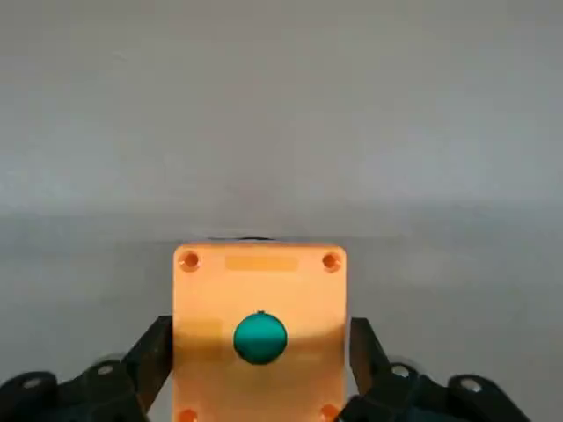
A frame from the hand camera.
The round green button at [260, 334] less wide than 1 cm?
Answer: no
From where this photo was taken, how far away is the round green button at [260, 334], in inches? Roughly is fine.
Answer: 5 in
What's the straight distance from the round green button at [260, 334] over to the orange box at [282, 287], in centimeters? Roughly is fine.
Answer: 2 cm
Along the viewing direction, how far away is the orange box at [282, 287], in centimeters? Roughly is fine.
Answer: 14 cm
